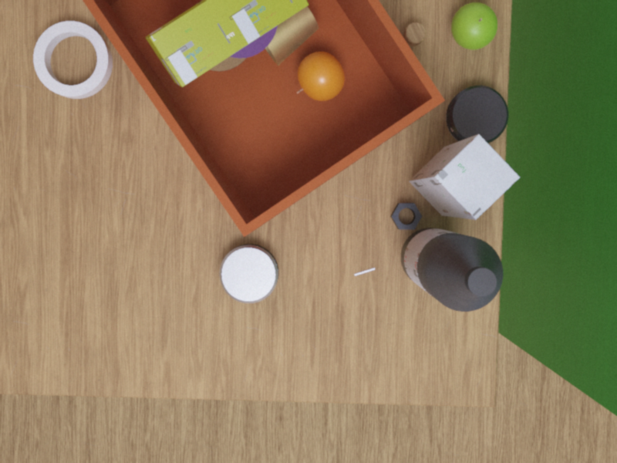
1. What distance separates the can near (477,113) from the camera? I need it in centimeters.
~99.3 centimetres
2. Determine the distance from the cylinder near (414,34) to the spot at pixel (151,354). I need it in centimeters.
~60.9 centimetres
3. I'd like the distance from the camera to the spot at pixel (507,238). I need it in centimeters.
~165.8 centimetres
4. Find the depth of the spot at pixel (134,30). I need it in centimeters.
~101.8 centimetres
5. 200 centimetres: is the nut near (414,221) farther than that from the camera? (Y/N)
N
6. Please tell me the depth of the cylinder near (414,34) as seen from the camera. I need it in centimeters.
~99.9 centimetres
7. Can you tell how far the spot at pixel (564,365) is from the camera? I need it in centimeters.
~127.0 centimetres
